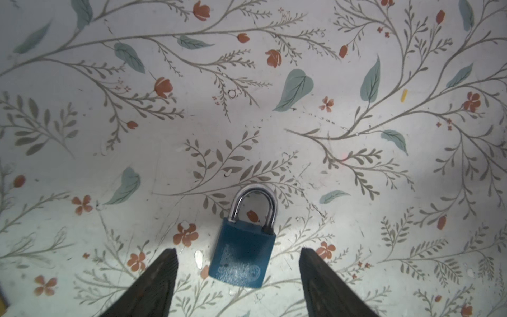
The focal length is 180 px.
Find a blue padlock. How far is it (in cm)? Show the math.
Location: (241, 261)
Endpoints: (220, 227), (274, 242)
Size in the image = √((274 − 220)² + (242 − 227)²) = 56 px
Actual size ≈ 3.7 cm
Depth = focal length × actual size / size in the image = 180 × 3.7 / 56 = 11.9 cm
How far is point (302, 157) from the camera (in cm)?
13.0
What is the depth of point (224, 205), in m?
0.12
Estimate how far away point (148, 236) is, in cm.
12.0
